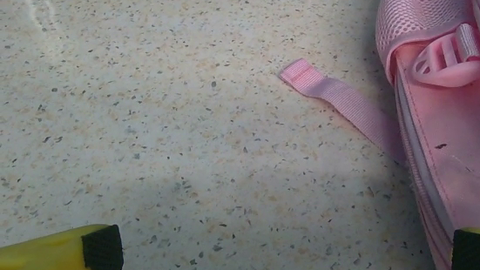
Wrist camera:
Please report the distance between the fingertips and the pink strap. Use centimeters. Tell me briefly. 14.4 cm.
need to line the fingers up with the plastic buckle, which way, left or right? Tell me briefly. Right, no doubt.
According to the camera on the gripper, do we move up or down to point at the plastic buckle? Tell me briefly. I'd say up.
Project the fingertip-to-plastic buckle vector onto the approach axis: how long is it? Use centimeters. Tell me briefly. 10.7 cm or so.
